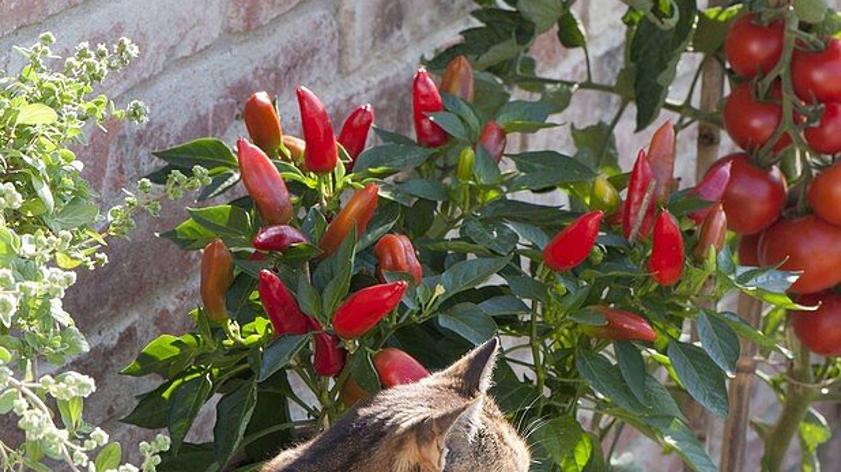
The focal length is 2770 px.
Checking: how far is the bamboo stake seen at (x=705, y=162) from my camera right now? Answer: 7.5ft.
Give me the longest visible dimension of the red chili pepper seen at (x=641, y=199). Answer: 0.2ft.
how far is the red chili pepper seen at (x=641, y=199) from the chili pepper plant seen at (x=441, y=284) in real life Answer: 0.5ft.
